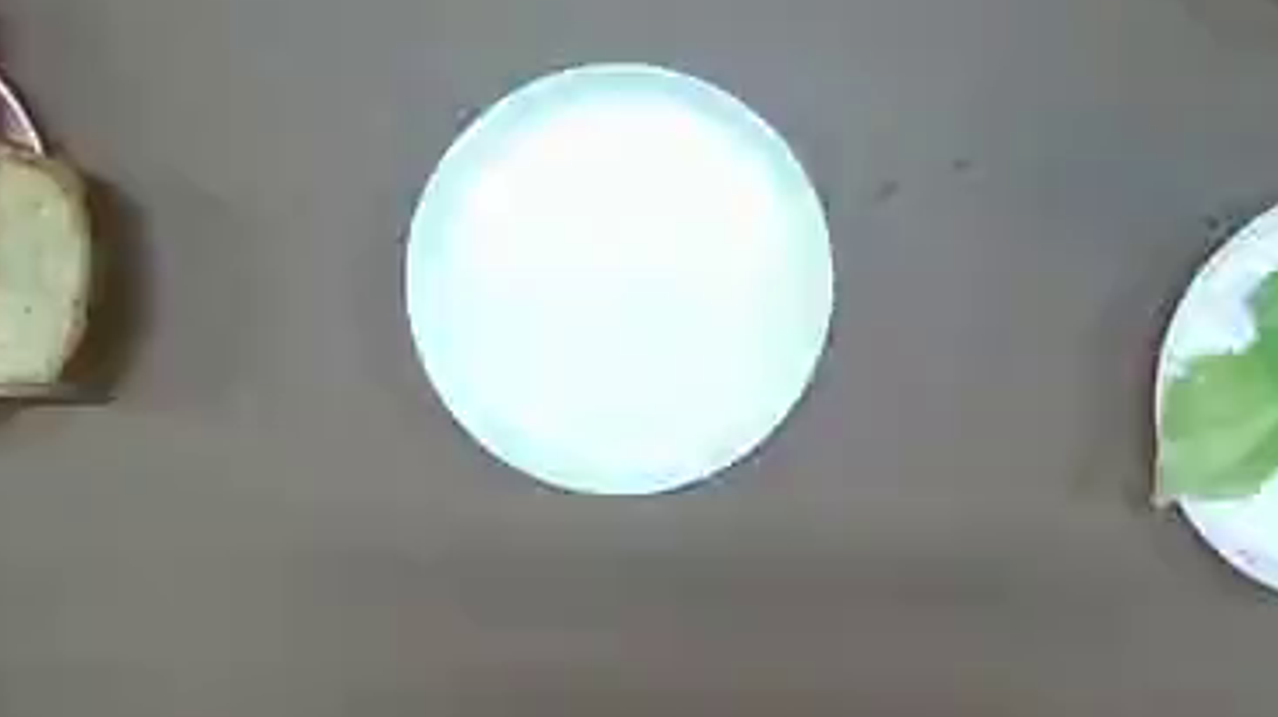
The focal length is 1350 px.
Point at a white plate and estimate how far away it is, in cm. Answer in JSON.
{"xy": [614, 266], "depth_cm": 59.5}
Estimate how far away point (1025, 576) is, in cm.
61.1
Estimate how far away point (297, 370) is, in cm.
61.2
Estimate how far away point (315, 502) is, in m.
0.62
